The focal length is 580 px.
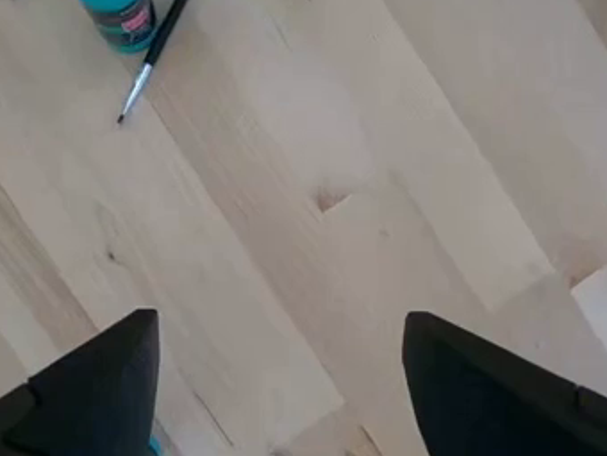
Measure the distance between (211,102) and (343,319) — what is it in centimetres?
14.2

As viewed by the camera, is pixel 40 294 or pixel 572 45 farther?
pixel 572 45

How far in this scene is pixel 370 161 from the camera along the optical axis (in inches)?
13.12

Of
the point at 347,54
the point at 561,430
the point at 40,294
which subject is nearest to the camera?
the point at 561,430

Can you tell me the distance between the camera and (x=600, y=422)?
6.9 centimetres

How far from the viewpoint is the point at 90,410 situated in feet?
0.218

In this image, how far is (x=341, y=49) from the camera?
0.331 metres

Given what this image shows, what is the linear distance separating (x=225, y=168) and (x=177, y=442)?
0.156 meters

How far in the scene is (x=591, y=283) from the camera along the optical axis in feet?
1.154

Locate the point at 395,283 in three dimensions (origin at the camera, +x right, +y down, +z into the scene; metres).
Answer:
(0.050, 0.031, 0.336)

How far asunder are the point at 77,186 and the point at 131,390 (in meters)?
0.253

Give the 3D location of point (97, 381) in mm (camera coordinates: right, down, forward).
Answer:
(-27, 20, 72)

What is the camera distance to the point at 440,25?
0.339 m

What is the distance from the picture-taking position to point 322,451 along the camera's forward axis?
0.330m

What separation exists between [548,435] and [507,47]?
0.315m

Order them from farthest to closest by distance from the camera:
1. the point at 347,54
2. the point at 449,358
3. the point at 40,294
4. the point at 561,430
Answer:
the point at 347,54 > the point at 40,294 > the point at 449,358 > the point at 561,430

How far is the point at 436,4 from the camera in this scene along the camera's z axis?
338 millimetres

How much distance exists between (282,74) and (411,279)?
0.446 feet

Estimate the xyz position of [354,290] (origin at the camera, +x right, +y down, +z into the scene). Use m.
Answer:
(0.027, 0.035, 0.332)

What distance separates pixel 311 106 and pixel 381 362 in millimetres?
149

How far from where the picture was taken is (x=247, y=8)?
323mm

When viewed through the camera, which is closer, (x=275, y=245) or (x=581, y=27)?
(x=275, y=245)

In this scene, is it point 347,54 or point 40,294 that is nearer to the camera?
point 40,294
